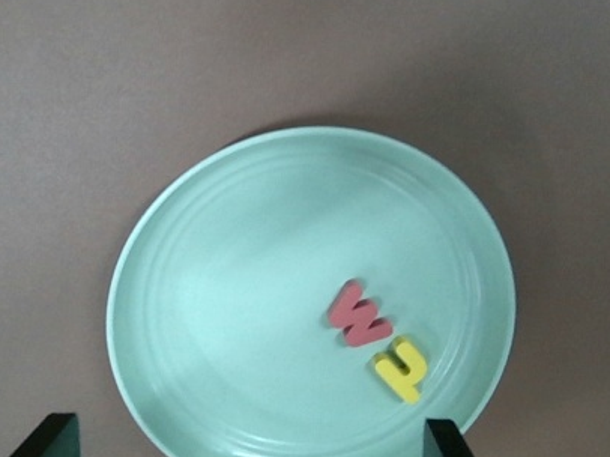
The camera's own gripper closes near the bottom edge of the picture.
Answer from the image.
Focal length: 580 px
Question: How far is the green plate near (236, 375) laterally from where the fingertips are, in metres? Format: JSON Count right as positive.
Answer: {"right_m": -0.019}

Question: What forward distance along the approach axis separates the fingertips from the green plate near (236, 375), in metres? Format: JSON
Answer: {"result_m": 0.145}

